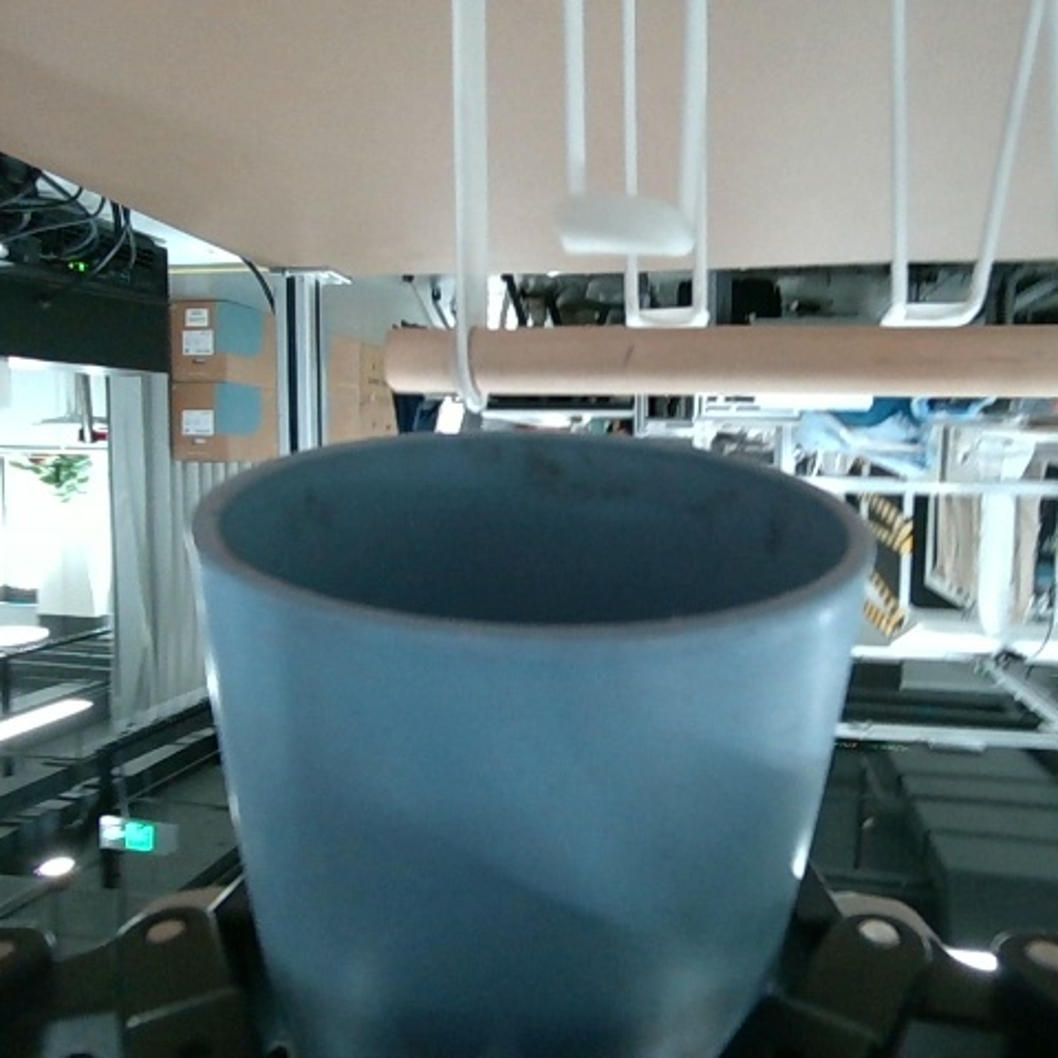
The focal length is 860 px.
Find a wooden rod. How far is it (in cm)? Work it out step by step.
Location: (543, 362)
Endpoints: (883, 328), (884, 394)
Size in the image = √((884 − 883)² + (394 − 328)²) = 66 px
Physical size ≈ 1.3 cm
Distance from the camera = focal length × physical size / size in the image = 860 × 1.3 / 66 = 16.9 cm
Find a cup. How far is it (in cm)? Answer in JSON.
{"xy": [530, 673], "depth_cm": 8.0}
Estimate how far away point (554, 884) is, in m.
0.089
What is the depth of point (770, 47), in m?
0.387
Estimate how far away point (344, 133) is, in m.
0.497
